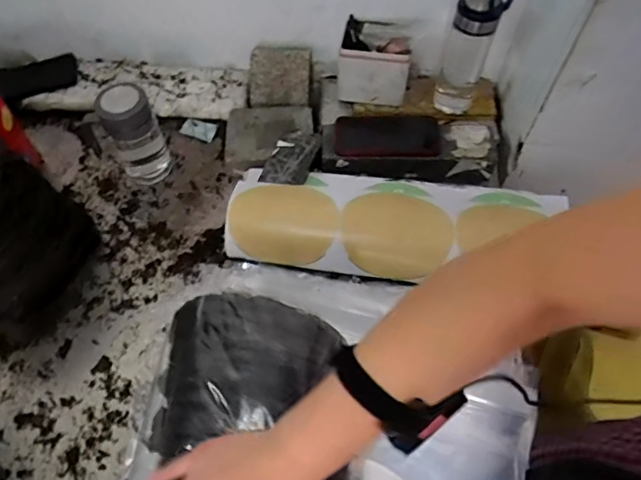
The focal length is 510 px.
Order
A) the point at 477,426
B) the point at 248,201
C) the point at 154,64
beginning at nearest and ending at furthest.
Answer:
the point at 477,426 < the point at 248,201 < the point at 154,64

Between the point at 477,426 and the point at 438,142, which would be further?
the point at 438,142

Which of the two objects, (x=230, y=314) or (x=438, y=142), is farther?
(x=438, y=142)

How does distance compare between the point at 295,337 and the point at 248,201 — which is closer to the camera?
the point at 295,337

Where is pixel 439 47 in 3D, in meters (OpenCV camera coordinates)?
(0.223, -0.362, 0.949)

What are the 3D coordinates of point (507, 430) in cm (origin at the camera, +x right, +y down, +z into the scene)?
(22.9, 23.5, 64.4)

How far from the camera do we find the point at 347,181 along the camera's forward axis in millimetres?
813

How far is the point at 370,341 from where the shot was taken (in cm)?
36.5

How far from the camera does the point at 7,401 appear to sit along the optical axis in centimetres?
66.0

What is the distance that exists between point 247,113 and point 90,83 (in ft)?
1.003

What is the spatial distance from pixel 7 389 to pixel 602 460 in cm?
69.1

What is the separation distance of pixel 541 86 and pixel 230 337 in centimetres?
70.4

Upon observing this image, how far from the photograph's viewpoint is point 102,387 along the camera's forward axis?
26.51 inches

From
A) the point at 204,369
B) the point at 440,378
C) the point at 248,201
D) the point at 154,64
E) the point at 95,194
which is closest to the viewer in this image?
the point at 440,378

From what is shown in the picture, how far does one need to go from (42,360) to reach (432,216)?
1.896 feet

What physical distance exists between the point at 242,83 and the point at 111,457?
0.632 metres

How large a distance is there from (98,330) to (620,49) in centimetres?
79.9

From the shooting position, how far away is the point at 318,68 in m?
0.923

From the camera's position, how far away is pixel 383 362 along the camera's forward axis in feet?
1.164

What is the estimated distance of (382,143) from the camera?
87.1cm

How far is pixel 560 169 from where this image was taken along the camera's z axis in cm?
84.7

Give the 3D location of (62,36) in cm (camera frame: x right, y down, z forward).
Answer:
(-47.8, -37.9, 91.4)

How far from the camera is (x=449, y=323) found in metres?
0.332
